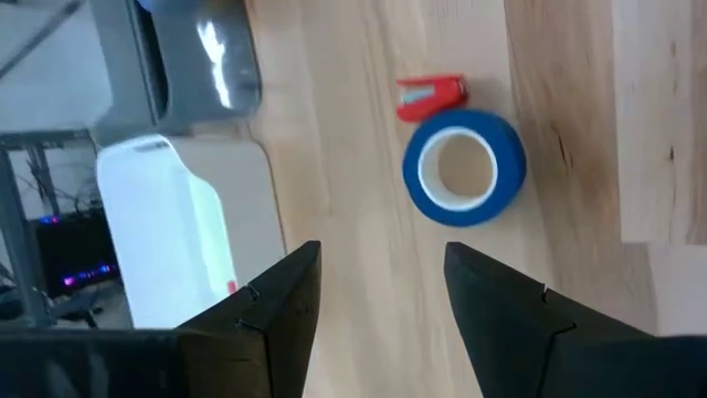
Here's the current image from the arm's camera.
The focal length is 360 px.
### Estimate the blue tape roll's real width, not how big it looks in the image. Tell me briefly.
roughly 0.063 m

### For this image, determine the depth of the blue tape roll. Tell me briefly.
0.190 m, roughly.

